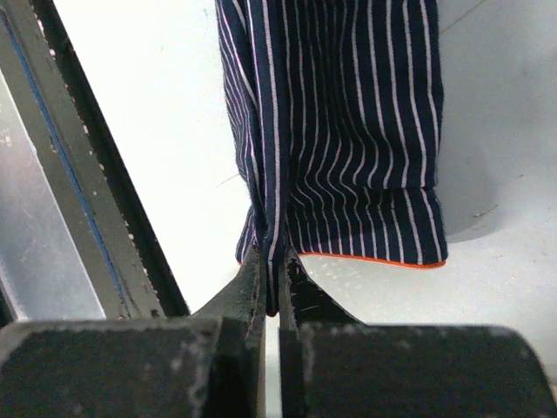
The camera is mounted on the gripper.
**ok so pixel <15, 391> and pixel <411, 246>, which one is further away from the camera in this shot**
Pixel <411, 246>

**What's the distance to pixel <161, 132> from the camera position? A rough figure will do. Spell it out.**
Two hundred sixty-three millimetres

**Which of pixel <204, 232> and pixel <432, 128> is at the greater distance from the camera?**
Pixel <204, 232>

**Guess how far the underwear at <339, 122> is from the lens. A rough figure will do. Spell it out.**
One hundred sixty-two millimetres

